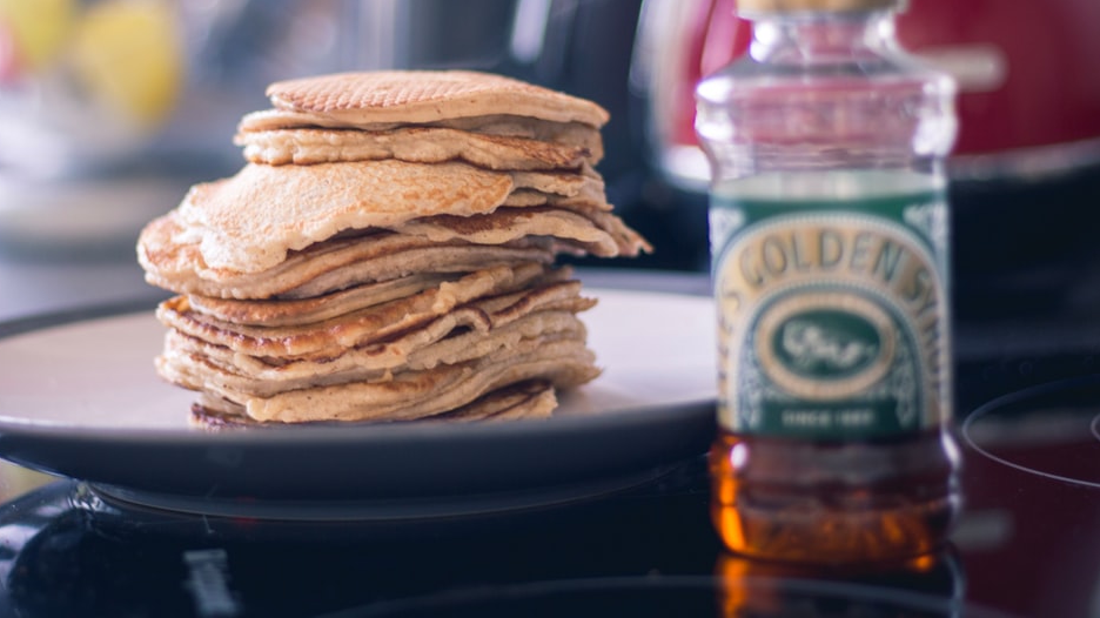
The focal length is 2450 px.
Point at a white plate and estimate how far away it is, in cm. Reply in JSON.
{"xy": [155, 448], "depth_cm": 65.0}
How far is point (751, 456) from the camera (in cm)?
65.4
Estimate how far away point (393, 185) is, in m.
0.703
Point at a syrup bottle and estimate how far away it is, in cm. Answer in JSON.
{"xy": [829, 256], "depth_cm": 63.5}
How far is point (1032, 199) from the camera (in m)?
0.999
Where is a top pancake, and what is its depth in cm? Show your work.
Location: (428, 98)
Endpoints: (267, 93), (605, 111)
Size in the image = √((605 - 267)² + (111 - 93)²) = 338 px
True size ≈ 10.0 cm
Depth = focal length · true size / size in the image = 2450 · 10.0 / 338 = 72.5 cm
